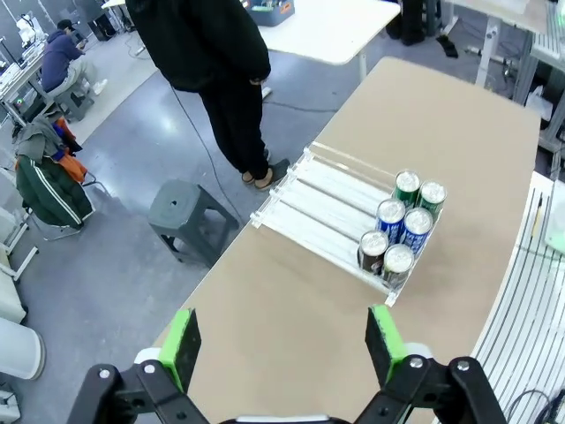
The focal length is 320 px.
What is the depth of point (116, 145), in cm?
255.8
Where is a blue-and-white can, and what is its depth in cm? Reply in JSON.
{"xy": [391, 211], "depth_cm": 56.1}
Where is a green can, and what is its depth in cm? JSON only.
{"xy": [407, 185], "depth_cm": 57.8}
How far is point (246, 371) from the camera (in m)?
0.60
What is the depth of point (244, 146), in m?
1.57
